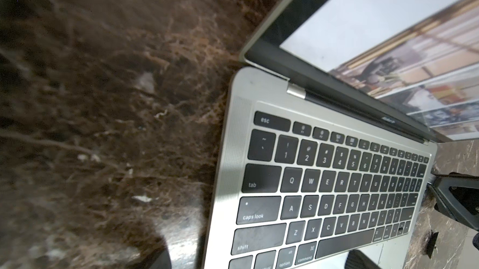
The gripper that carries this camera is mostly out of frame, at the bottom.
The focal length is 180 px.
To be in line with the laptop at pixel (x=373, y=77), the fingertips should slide 6.3 centimeters to the right.
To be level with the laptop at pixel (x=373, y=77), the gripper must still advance 4.4 centimeters.
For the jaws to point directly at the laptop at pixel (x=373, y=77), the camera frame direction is up.
